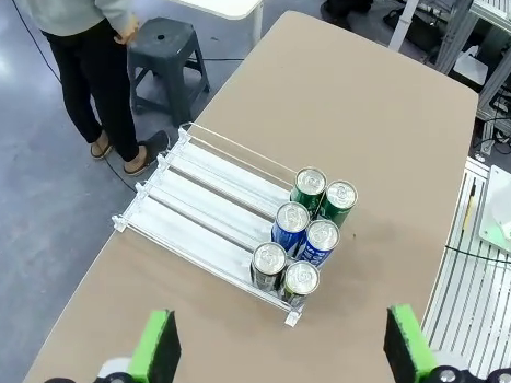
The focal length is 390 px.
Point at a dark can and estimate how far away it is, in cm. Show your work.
Position in the image: (292, 221)
Opposite edges: (275, 221), (305, 232)
Apparent span = √((305 − 275)² + (232 − 221)²) = 32 px
Real span ≈ 4.8 cm
Depth = focal length × real span ÷ apparent span = 390 × 4.8 ÷ 32 = 58.5 cm
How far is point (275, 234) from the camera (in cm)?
64.7
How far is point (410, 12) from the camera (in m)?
1.742
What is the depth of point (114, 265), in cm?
67.2
